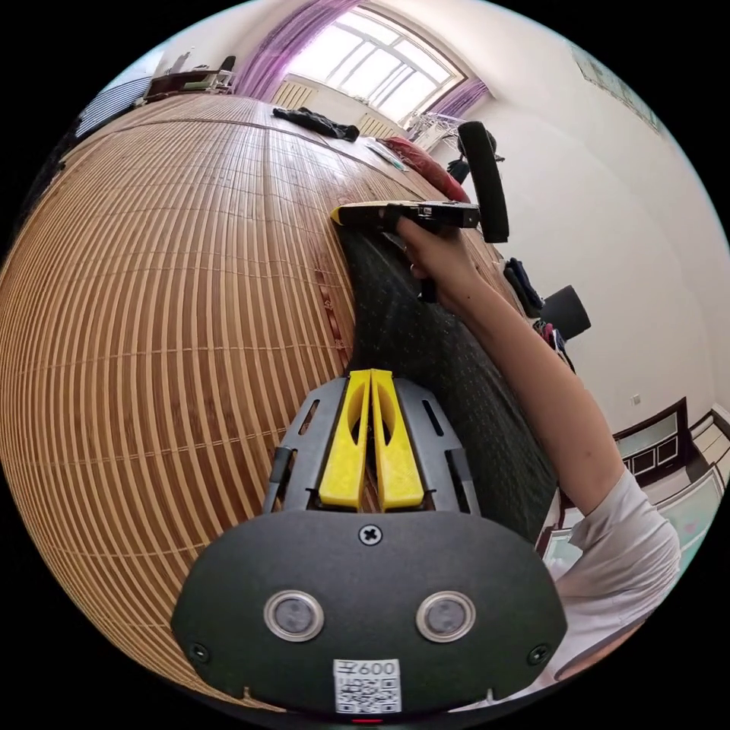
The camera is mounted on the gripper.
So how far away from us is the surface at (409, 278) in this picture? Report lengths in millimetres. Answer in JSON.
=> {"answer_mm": 339}
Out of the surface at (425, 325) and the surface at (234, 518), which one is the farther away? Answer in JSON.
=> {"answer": "surface at (425, 325)"}
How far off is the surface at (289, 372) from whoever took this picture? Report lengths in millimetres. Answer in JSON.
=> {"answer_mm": 178}
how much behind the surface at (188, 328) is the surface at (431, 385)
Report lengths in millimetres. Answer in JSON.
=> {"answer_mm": 132}
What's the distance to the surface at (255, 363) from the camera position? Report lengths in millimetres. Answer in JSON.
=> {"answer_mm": 161}
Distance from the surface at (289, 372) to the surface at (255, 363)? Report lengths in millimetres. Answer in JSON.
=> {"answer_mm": 30}
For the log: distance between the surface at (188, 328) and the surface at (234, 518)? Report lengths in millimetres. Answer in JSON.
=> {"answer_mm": 145}
